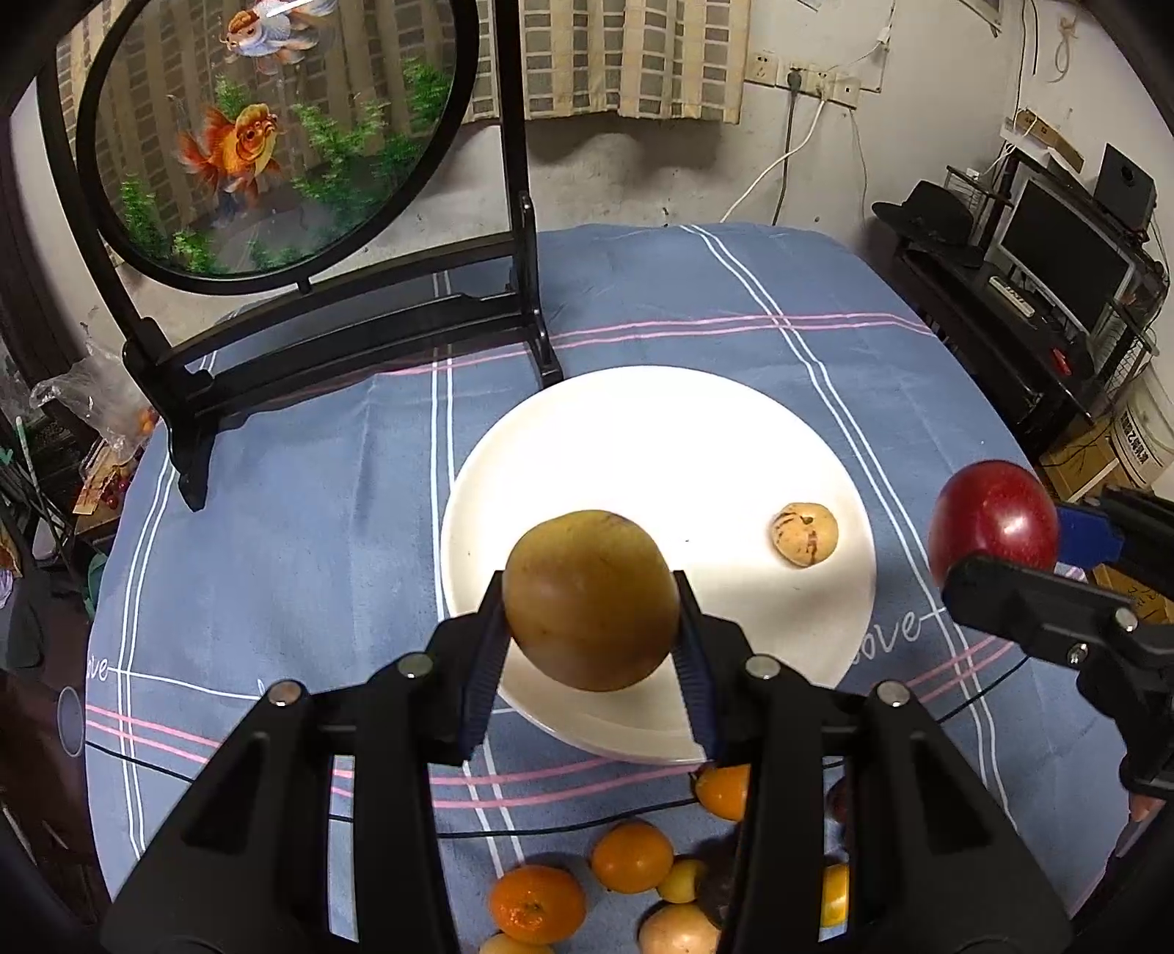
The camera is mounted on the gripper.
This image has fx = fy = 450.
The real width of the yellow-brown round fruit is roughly 0.040 m.
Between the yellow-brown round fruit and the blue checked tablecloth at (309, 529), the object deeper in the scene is the blue checked tablecloth.
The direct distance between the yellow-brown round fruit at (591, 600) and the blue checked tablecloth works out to 0.268 m.
